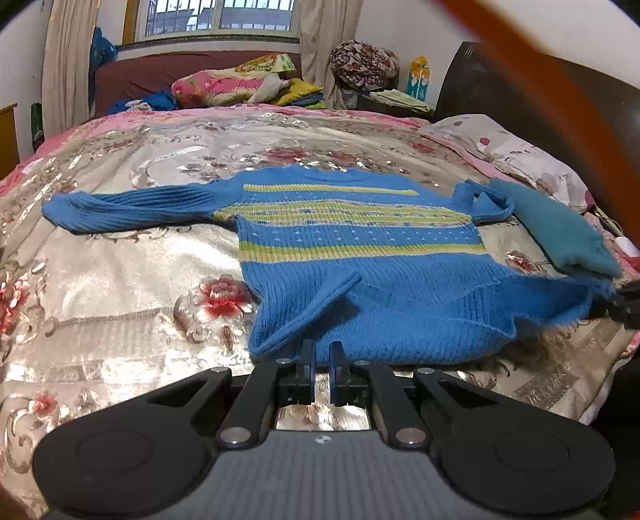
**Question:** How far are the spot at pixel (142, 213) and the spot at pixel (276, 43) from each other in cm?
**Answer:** Approximately 226.9 centimetres

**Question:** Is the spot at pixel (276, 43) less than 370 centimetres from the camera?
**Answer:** Yep

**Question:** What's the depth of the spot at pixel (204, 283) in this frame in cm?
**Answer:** Approximately 25.1 centimetres

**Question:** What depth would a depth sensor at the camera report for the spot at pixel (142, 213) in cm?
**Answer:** Approximately 27.9 centimetres

